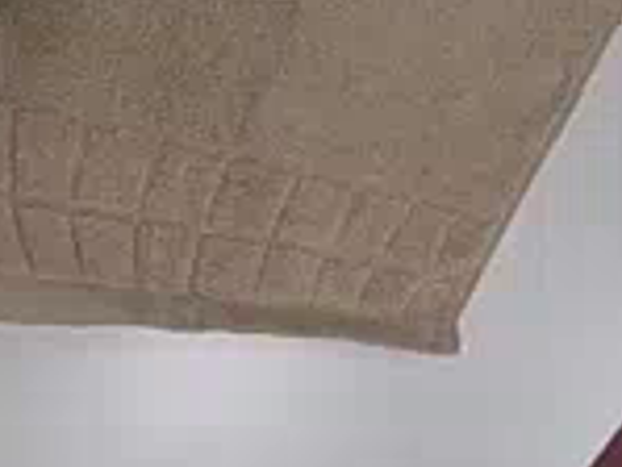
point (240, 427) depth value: 41 centimeters
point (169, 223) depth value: 34 centimeters
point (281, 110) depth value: 34 centimeters
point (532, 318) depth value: 48 centimeters
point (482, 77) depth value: 38 centimeters
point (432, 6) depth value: 36 centimeters
